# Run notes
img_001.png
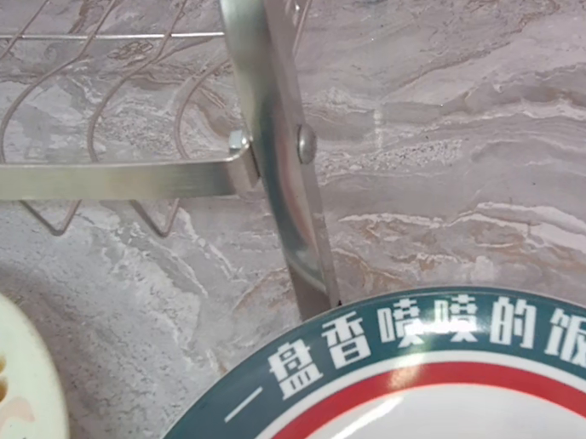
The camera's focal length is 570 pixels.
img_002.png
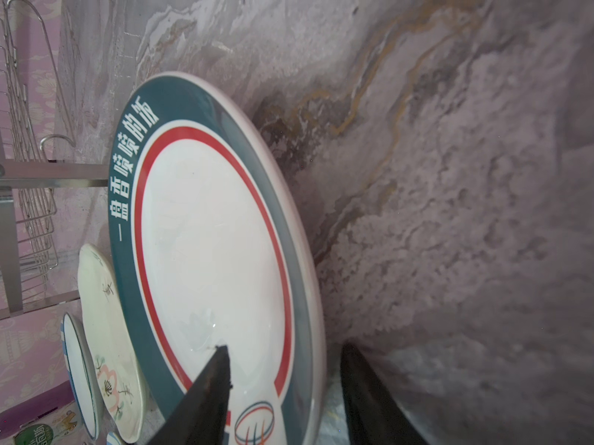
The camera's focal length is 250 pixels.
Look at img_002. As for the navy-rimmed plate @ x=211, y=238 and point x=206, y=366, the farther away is the navy-rimmed plate @ x=211, y=238.
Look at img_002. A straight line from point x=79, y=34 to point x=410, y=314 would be 38.9 cm long.
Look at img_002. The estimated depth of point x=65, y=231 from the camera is 45.9 cm.
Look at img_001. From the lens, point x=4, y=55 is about 37.1 cm away.
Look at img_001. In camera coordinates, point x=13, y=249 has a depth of 26.9 cm.
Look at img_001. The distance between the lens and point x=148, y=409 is 20.7 cm.
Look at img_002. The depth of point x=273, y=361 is 11.2 cm.
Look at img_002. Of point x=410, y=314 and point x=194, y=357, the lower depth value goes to point x=410, y=314.
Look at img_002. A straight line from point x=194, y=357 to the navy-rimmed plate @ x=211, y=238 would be 8.5 cm long.
